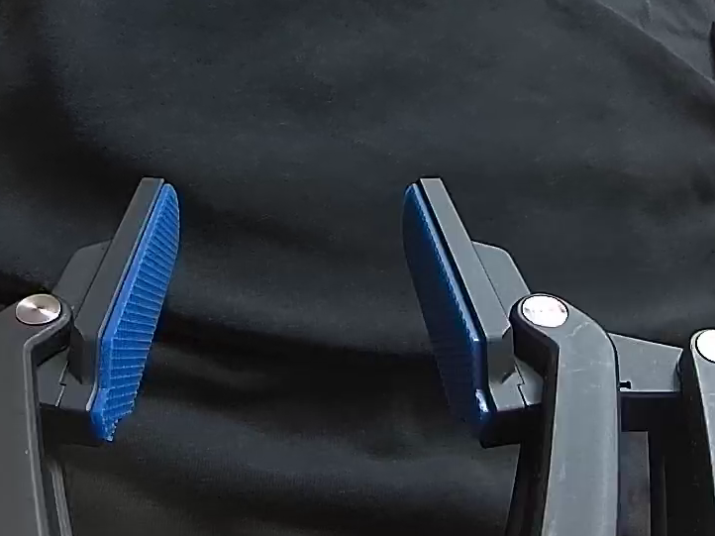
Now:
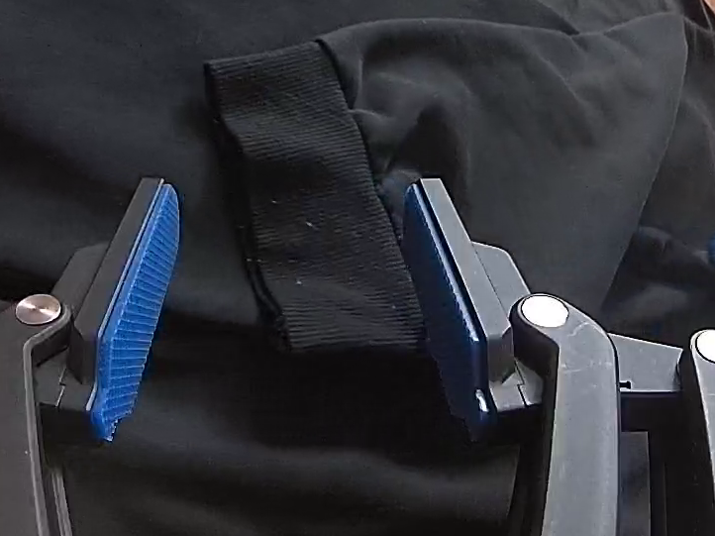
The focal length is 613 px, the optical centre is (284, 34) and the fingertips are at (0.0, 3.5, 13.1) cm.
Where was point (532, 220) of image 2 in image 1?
[604, 232]
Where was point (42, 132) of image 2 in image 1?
[143, 160]
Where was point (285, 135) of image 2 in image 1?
[381, 154]
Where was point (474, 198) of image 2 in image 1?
[551, 211]
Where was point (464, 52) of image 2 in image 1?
[547, 65]
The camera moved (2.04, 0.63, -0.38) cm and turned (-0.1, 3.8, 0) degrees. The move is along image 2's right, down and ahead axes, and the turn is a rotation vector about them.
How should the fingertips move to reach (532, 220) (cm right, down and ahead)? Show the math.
In image 1: (604, 232)
Lens distortion: too large to triangulate
Depth ≈ 22.9 cm
Right of the camera ≈ 10.2 cm
Down from the camera ≈ 7.6 cm
From the fingertips = (right, down, depth) - fingertips = (10.2, 7.6, 22.9) - (0.0, 3.5, 13.1) = (10.2, 4.1, 9.8) cm
Between the fingers? no
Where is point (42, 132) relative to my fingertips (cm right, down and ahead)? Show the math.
In image 1: (143, 160)
Lens distortion: too large to triangulate
Depth ≈ 16.5 cm
Right of the camera ≈ -7.0 cm
Down from the camera ≈ 2.8 cm
From the fingertips = (right, down, depth) - fingertips = (-7.0, 2.8, 16.5) - (0.0, 3.5, 13.1) = (-7.0, -0.7, 3.4) cm
Between the fingers? no
